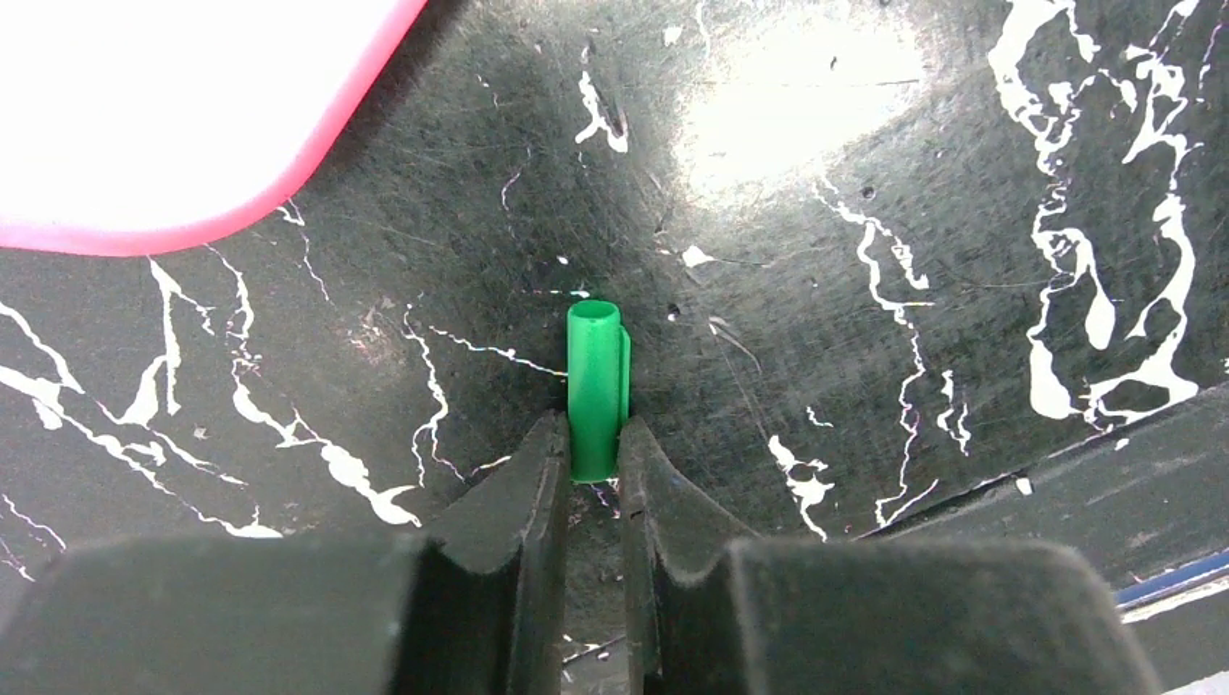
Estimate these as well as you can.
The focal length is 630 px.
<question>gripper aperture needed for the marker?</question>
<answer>0.014 m</answer>
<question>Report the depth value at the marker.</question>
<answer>0.130 m</answer>
